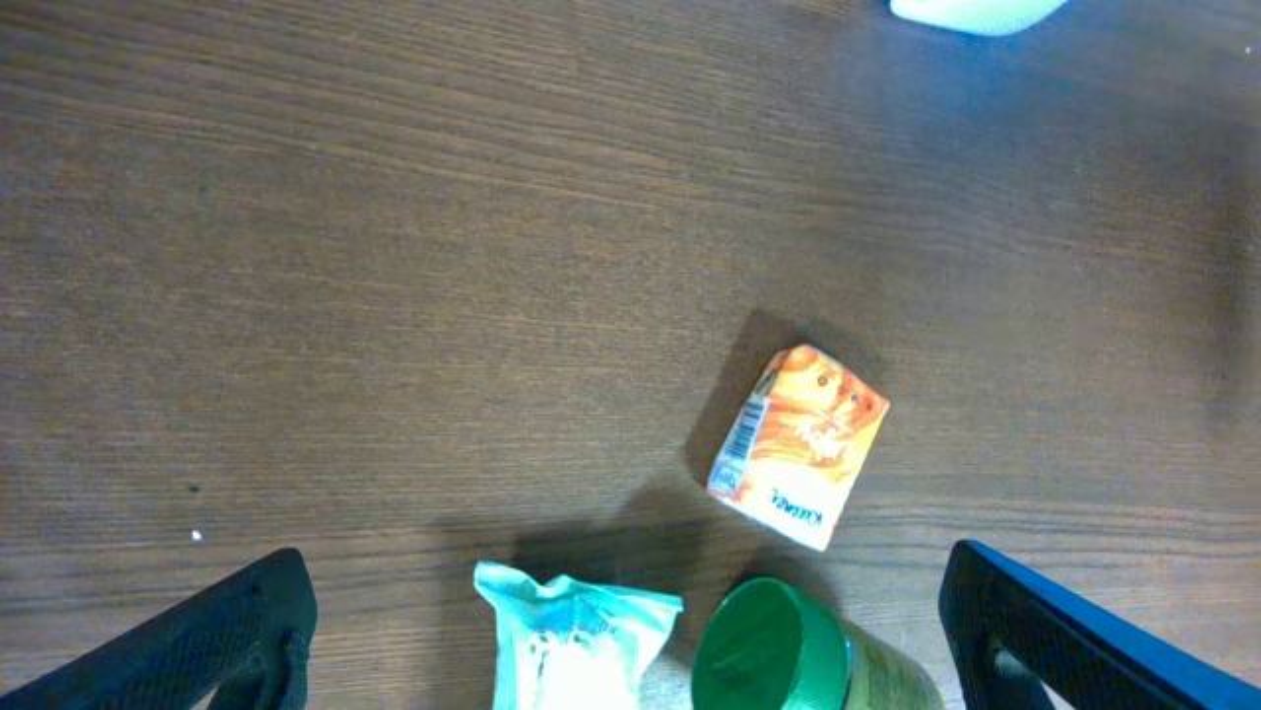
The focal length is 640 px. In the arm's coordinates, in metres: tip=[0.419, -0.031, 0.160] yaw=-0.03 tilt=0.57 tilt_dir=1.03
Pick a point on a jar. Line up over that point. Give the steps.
Jar: pixel (777, 651)
Going straight down, the gripper lands at: (502, 452)
Offset right in the image ≈ 0.099 m
Offset up in the image ≈ -0.072 m
Image right, in the arm's axes = (cos(yaw), sin(yaw)) = (cos(-0.03), sin(-0.03)) = (1.000, -0.030)
Image up, in the arm's axes = (-sin(yaw), cos(yaw)) = (0.030, 1.000)
Move = offset right · image right + offset up · image up = 0.099 · (1.000, -0.030) + (-0.072) · (0.030, 1.000) = (0.097, -0.075) m
New position = tip + move = (0.419, -0.031) + (0.097, -0.075) = (0.516, -0.106) m
Length of the move = √(0.097² + (-0.075)²) = 0.123 m
Lined up before the move (within 0.02 m)? 0.123 ≥ 0.02, so no
